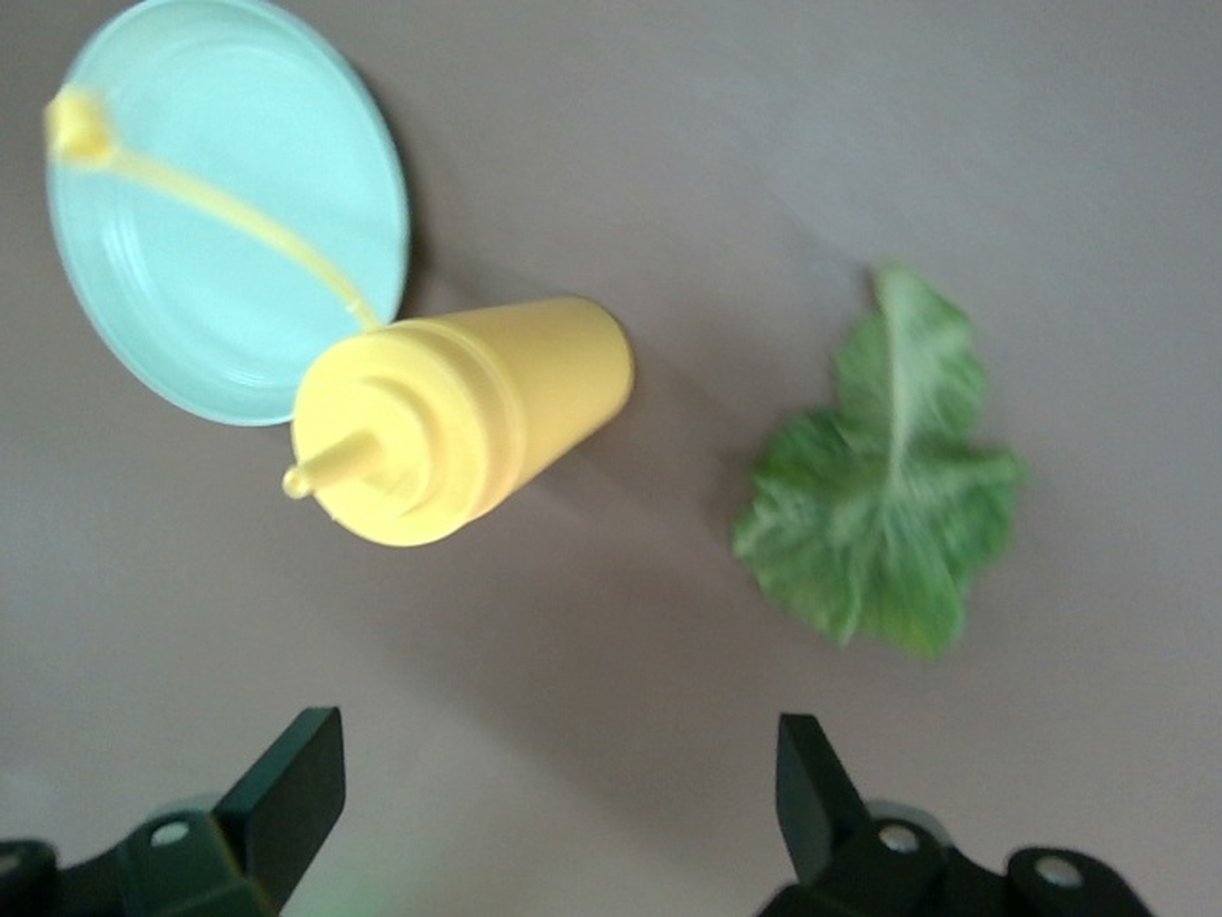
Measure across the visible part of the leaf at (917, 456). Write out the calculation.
Physical span ≈ 14.0 cm
Edge pixels: (811, 623), (978, 361)
Span in the image = √((978 - 811)² + (623 - 361)²) = 311 px
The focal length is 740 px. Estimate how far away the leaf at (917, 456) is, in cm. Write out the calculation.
Depth = focal length × physical span / span in the image = 740 × 14.0 / 311 = 33.3 cm
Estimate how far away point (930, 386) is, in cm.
30.0
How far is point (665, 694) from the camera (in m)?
0.391
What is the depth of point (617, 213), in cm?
33.1
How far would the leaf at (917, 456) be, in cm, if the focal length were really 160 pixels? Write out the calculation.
Depth = focal length × physical span / span in the image = 160 × 14.0 / 311 = 7.2 cm
